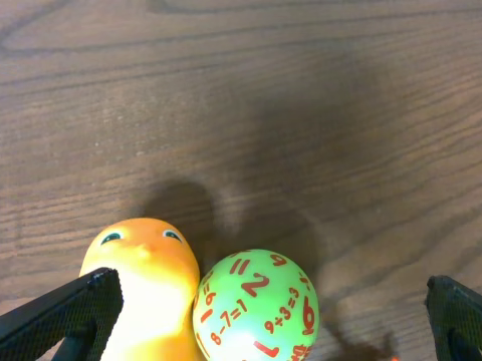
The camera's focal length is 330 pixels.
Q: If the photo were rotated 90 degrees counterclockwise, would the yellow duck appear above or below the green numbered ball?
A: Below
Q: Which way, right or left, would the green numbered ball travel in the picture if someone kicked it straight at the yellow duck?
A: Left
